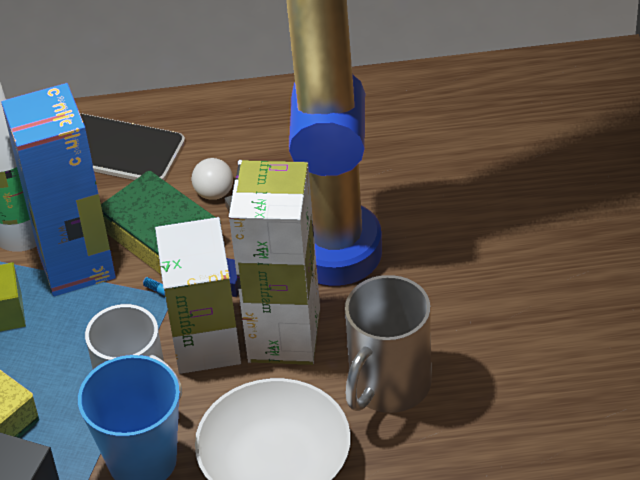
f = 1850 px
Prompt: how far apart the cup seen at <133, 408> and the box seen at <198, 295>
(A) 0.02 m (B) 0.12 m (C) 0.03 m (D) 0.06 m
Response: (B) 0.12 m

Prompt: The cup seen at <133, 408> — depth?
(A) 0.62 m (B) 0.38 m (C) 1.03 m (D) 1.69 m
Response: (D) 1.69 m

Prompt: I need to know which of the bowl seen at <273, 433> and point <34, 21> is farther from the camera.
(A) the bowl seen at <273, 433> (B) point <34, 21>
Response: (B) point <34, 21>

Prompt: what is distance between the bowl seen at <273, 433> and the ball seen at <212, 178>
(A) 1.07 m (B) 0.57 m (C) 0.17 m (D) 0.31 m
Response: (D) 0.31 m

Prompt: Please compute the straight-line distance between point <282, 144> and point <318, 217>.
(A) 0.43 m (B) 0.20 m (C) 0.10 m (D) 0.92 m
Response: (B) 0.20 m

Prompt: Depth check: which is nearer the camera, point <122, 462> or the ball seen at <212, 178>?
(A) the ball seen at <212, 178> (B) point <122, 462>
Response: (B) point <122, 462>

